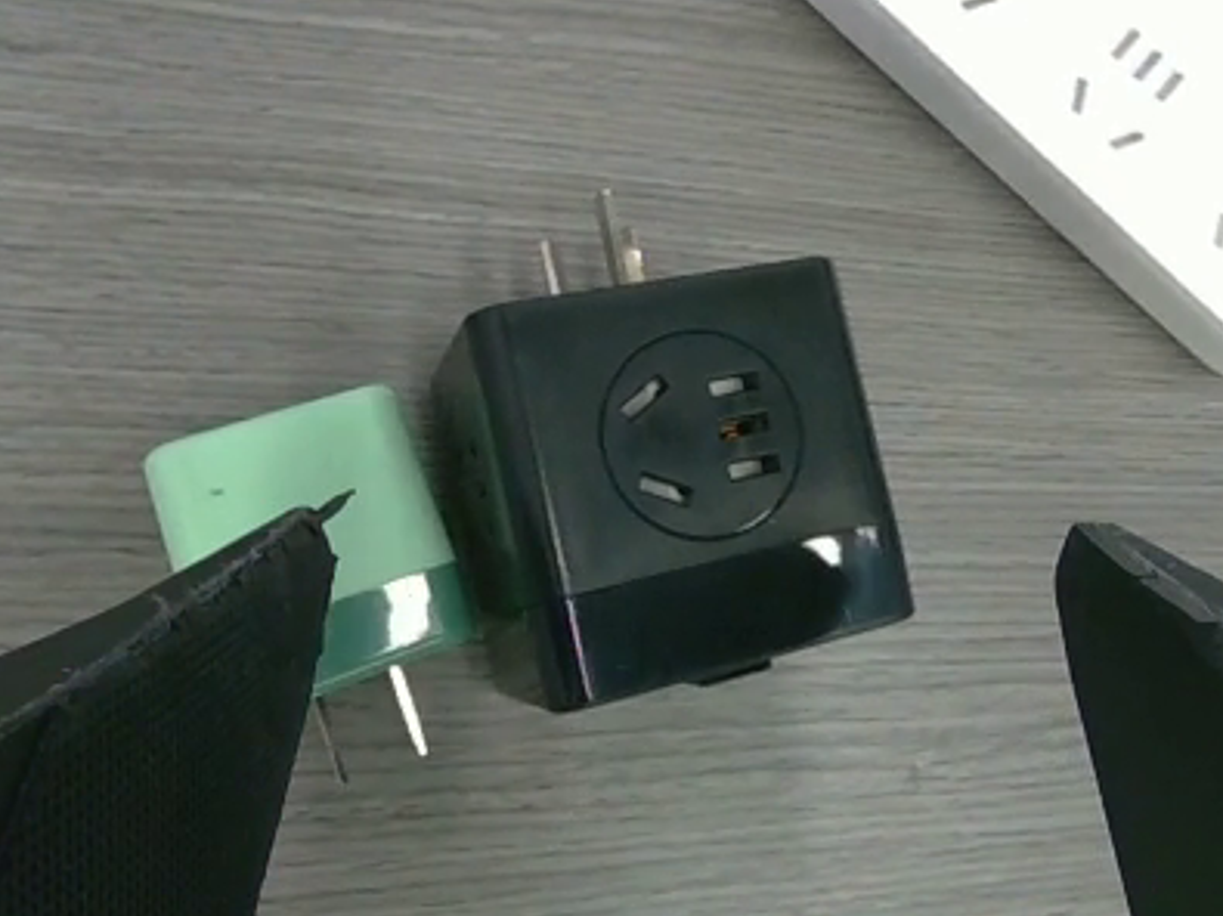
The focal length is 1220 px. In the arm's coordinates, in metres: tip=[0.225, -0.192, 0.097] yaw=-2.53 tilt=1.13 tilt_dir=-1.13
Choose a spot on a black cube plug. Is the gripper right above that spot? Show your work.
Black cube plug: pixel (673, 515)
Going straight down, the gripper lands at: (645, 572)
Gap right in the picture ≈ 0.004 m
Gap up in the picture ≈ 0.009 m
Picture right, in the arm's axes = (cos(yaw), sin(yaw)) = (cos(-2.53), sin(-2.53)) = (-0.819, -0.574)
Picture up, in the arm's axes = (-sin(yaw), cos(yaw)) = (0.574, -0.819)
Move = gap right · picture right + gap up · picture up = 0.004 · (-0.819, -0.574) + 0.009 · (0.574, -0.819) = (0.002, -0.010) m
New position = tip + move = (0.225, -0.192) + (0.002, -0.010) = (0.227, -0.202) m
Length of the move = √(0.002² + (-0.010)²) = 0.010 m
Lined up (within 0.02 m)? 0.010 < 0.02, so yes
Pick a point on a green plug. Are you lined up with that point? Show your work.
Green plug: pixel (230, 478)
Going straight down, the gripper lands at: (645, 572)
Gap right in the picture ≈ -0.057 m
Gap up in the picture ≈ 0.016 m
Picture right, in the arm's axes = (cos(yaw), sin(yaw)) = (cos(-2.53), sin(-2.53)) = (-0.819, -0.574)
Picture up, in the arm's axes = (-sin(yaw), cos(yaw)) = (0.574, -0.819)
Move = gap right · picture right + gap up · picture up = -0.057 · (-0.819, -0.574) + 0.016 · (0.574, -0.819) = (0.056, 0.020) m
New position = tip + move = (0.225, -0.192) + (0.056, 0.020) = (0.281, -0.172) m
Length of the move = √(0.056² + 0.020²) = 0.059 m
Lined up (within 0.02 m)? 0.059 ≥ 0.02, so no
